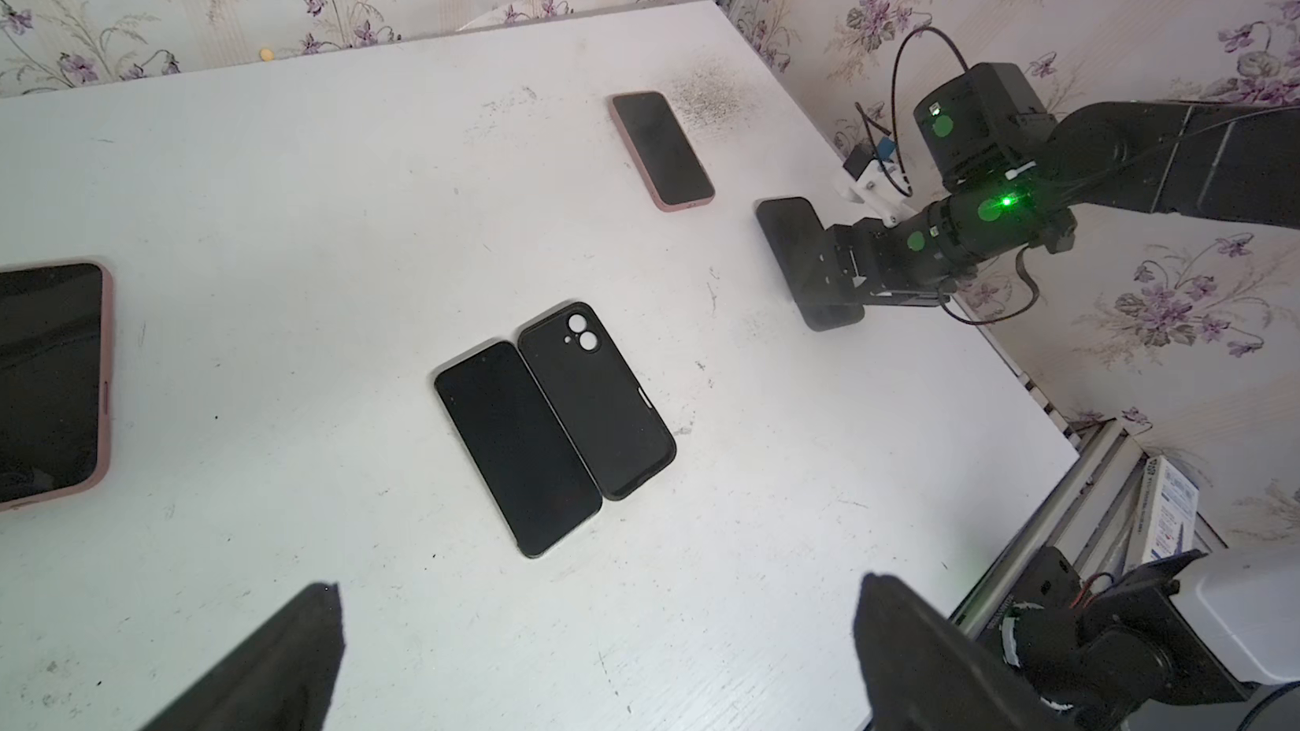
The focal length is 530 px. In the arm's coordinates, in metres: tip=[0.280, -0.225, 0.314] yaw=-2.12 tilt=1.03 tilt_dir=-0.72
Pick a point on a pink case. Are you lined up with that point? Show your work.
Pink case: pixel (107, 324)
Going straight down, the gripper lands at: (479, 638)
Gap right in the picture ≈ -0.271 m
Gap up in the picture ≈ 0.172 m
Picture right, in the arm's axes = (cos(yaw), sin(yaw)) = (cos(-2.12), sin(-2.12)) = (-0.522, -0.853)
Picture up, in the arm's axes = (-sin(yaw), cos(yaw)) = (0.853, -0.522)
Move = gap right × picture right + gap up × picture up = -0.271 × (-0.522, -0.853) + 0.172 × (0.853, -0.522) = (0.288, 0.141) m
Target = tip + move = (0.280, -0.225) + (0.288, 0.141) = (0.568, -0.084) m
Distance to move = √(0.288² + 0.141²) = 0.321 m
Lined up (within 0.02 m)? 0.321 ≥ 0.02, so no
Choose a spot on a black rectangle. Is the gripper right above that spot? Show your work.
Black rectangle: pixel (516, 443)
Going straight down, the gripper lands at: (479, 638)
Gap right in the picture ≈ 0.012 m
Gap up in the picture ≈ 0.120 m
Picture right, in the arm's axes = (cos(yaw), sin(yaw)) = (cos(-2.12), sin(-2.12)) = (-0.522, -0.853)
Picture up, in the arm's axes = (-sin(yaw), cos(yaw)) = (0.853, -0.522)
Move = gap right × picture right + gap up × picture up = 0.012 × (-0.522, -0.853) + 0.120 × (0.853, -0.522) = (0.096, -0.073) m
Target = tip + move = (0.280, -0.225) + (0.096, -0.073) = (0.376, -0.298) m
Distance to move = √(0.096² + (-0.073)²) = 0.121 m
Lined up (within 0.02 m)? 0.121 ≥ 0.02, so no
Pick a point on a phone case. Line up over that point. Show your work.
Phone case: pixel (616, 429)
Going straight down, the gripper lands at: (479, 638)
Gap right in the picture ≈ 0.093 m
Gap up in the picture ≈ 0.138 m
Picture right, in the arm's axes = (cos(yaw), sin(yaw)) = (cos(-2.12), sin(-2.12)) = (-0.522, -0.853)
Picture up, in the arm's axes = (-sin(yaw), cos(yaw)) = (0.853, -0.522)
Move = gap right × picture right + gap up × picture up = 0.093 × (-0.522, -0.853) + 0.138 × (0.853, -0.522) = (0.069, -0.151) m
Target = tip + move = (0.280, -0.225) + (0.069, -0.151) = (0.349, -0.376) m
Distance to move = √(0.069² + (-0.151)²) = 0.166 m
Already lined up (within 0.02 m)? 0.166 ≥ 0.02, so no
